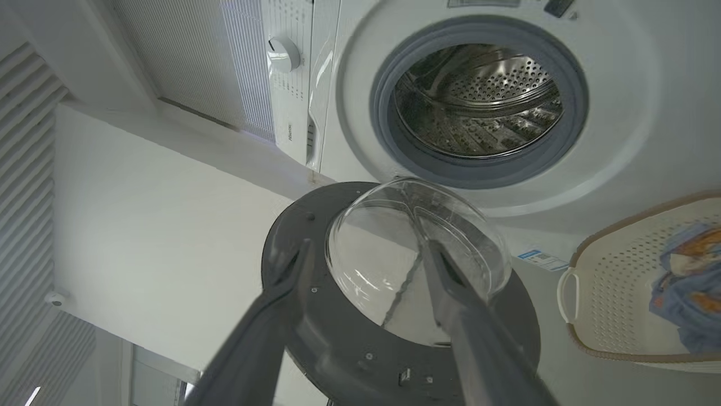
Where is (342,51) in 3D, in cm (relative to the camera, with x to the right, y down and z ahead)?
(-2.8, -23.2, 43.6)

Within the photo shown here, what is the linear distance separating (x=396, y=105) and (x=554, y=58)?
10.14 inches

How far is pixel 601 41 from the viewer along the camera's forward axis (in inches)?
12.56

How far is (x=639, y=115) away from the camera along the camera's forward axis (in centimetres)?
36.9

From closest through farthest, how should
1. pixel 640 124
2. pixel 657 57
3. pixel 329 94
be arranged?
pixel 657 57
pixel 640 124
pixel 329 94

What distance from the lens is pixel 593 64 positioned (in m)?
0.344

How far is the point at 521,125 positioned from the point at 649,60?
0.642 ft

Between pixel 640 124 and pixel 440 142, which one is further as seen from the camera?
pixel 440 142

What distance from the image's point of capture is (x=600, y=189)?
48.4 cm

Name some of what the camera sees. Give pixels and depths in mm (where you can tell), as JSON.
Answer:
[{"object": "round dial", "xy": [284, 54], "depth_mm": 469}, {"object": "slatted panel", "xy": [186, 61]}, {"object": "blank white wall", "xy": [141, 226]}]

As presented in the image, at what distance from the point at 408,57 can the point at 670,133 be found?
1.254ft

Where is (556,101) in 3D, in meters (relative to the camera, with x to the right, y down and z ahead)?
(0.315, -0.159, 0.446)

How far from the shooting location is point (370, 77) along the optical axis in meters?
0.475

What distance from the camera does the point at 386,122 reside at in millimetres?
545

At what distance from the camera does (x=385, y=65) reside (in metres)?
0.448

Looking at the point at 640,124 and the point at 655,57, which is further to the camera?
the point at 640,124

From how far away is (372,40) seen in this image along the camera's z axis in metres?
0.413

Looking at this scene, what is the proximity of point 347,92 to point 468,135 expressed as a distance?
0.803 feet
